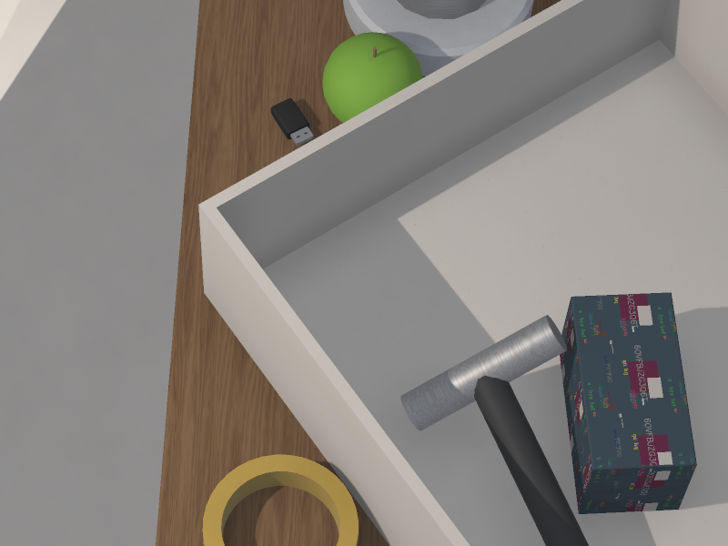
(1) I want to know how far the plug near 292,121 is from the camera.
A) 1.58 m
B) 0.96 m
Solution: A
(2) I want to know how far the hammer near 506,419 is from the camera.
A) 0.32 m
B) 1.42 m
C) 0.68 m
D) 0.15 m
Solution: B
(3) I want to know how far the surface at 328,343 is from the camera.
A) 0.75 m
B) 0.37 m
C) 1.50 m
D) 3.03 m
Solution: C
(4) I want to know how far the surface at 264,416 is from the camera.
A) 0.36 m
B) 0.73 m
C) 0.18 m
D) 1.48 m
Solution: D
(5) I want to know how far the surface at 535,324 is from the camera.
A) 1.43 m
B) 1.00 m
Solution: A
(6) I want to know how far the box near 626,403 is from the camera.
A) 0.84 m
B) 1.41 m
C) 0.50 m
Solution: B
